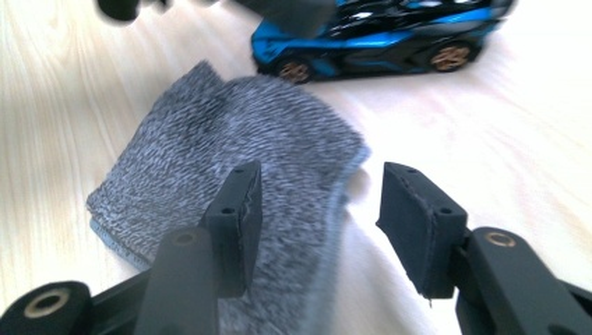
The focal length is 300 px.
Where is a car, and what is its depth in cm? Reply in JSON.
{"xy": [400, 36], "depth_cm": 16.4}
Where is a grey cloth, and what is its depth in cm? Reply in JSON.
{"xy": [218, 124], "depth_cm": 18.5}
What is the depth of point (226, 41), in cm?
23.5
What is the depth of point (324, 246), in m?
0.134
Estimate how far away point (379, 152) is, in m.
0.164
